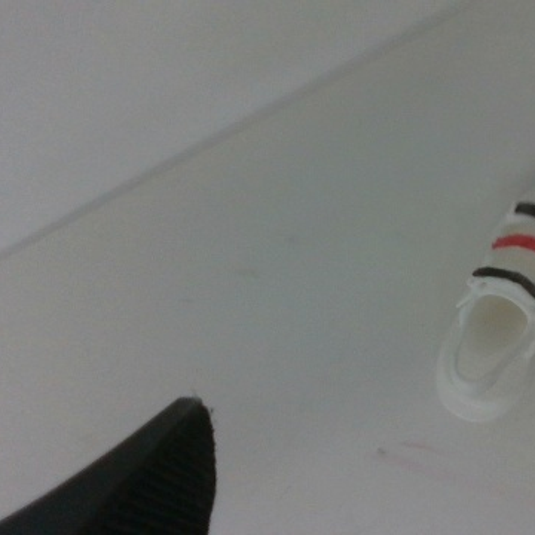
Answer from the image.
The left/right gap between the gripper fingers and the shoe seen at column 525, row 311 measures 6.2 cm to the right.
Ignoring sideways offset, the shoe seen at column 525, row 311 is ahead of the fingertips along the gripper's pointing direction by 18.5 cm.
